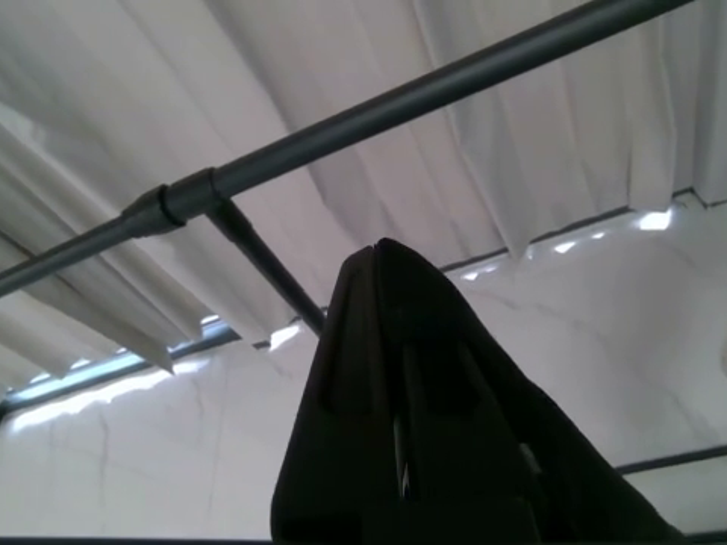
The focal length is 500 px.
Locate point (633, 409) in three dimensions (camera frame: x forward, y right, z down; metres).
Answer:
(1.210, 0.648, 0.330)

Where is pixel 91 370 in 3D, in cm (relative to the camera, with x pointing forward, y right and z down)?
(196.5, -112.2, 40.5)

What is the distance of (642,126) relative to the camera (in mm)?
1335

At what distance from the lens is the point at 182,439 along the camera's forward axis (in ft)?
5.479

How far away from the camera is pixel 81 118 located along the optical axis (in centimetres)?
115.0

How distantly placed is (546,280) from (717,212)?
0.490 metres

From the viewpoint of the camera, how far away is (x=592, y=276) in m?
1.459

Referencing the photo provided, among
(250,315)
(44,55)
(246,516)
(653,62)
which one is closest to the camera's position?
(44,55)

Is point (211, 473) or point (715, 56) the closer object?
point (715, 56)

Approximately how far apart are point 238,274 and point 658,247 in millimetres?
1250

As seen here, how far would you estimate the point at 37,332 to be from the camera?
5.869ft

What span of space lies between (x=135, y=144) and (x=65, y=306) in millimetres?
597

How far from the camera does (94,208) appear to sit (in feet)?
4.250

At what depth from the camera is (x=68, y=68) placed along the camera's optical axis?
1.064m

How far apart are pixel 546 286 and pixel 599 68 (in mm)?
606

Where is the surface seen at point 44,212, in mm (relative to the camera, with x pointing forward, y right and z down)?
(1368, -921, -173)

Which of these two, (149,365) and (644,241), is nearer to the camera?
(644,241)

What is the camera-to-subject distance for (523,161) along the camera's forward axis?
1.408m

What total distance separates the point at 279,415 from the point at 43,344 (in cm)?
102.6

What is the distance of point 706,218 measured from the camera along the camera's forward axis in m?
1.429

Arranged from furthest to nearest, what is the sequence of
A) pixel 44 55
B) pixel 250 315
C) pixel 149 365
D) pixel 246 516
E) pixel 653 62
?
pixel 149 365 → pixel 250 315 → pixel 246 516 → pixel 653 62 → pixel 44 55

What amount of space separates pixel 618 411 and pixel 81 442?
1.856 meters

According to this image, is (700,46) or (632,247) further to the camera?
(632,247)
